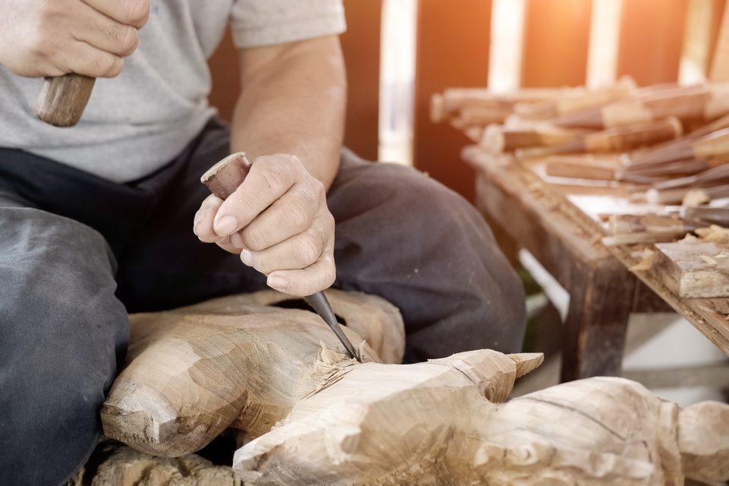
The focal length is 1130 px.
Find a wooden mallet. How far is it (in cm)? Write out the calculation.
Pixel: (64, 99)
Edges: (41, 119), (89, 77)
Size in the image = √((89 − 41)² + (119 − 77)²) = 64 px
Actual size ≈ 6.6 cm
Distance = focal length × actual size ÷ size in the image = 1130 × 6.6 ÷ 64 = 116.5 cm
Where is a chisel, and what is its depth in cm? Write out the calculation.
Pixel: (224, 188)
Edges: (218, 162), (361, 361)
Size in the image = √((361 − 218)² + (361 − 162)²) = 245 px
Actual size ≈ 23.9 cm
Distance = focal length × actual size ÷ size in the image = 1130 × 23.9 ÷ 245 = 110.2 cm
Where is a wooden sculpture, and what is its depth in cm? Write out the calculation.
Pixel: (231, 367)
Edges: (101, 411), (395, 310)
Size in the image = √((395 − 101)² + (411 − 310)²) = 311 px
Actual size ≈ 32.6 cm
Distance = focal length × actual size ÷ size in the image = 1130 × 32.6 ÷ 311 = 118.5 cm
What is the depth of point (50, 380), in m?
1.075
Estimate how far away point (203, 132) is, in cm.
161.7
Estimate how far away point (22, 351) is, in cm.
107.2
